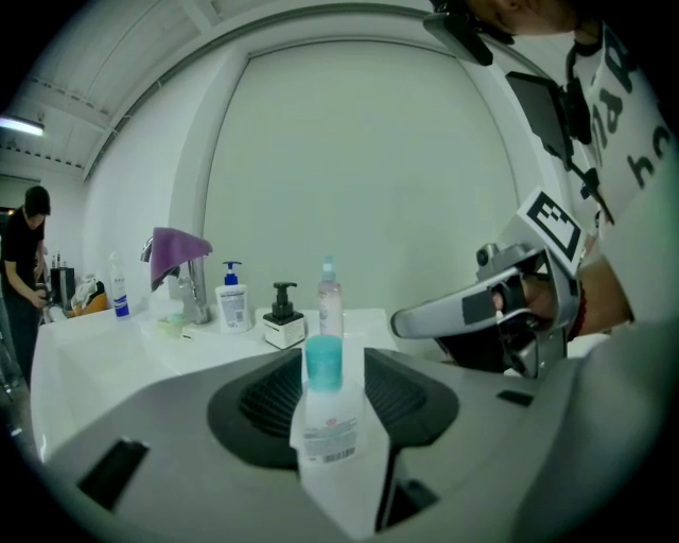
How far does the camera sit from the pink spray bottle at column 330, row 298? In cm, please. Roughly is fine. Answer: 31
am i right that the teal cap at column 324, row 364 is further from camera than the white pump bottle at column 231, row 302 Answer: No.
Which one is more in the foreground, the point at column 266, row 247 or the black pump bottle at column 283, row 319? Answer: black pump bottle at column 283, row 319
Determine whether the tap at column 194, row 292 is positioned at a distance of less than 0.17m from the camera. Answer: No.
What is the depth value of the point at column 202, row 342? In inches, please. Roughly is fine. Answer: 11
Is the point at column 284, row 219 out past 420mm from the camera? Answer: Yes.
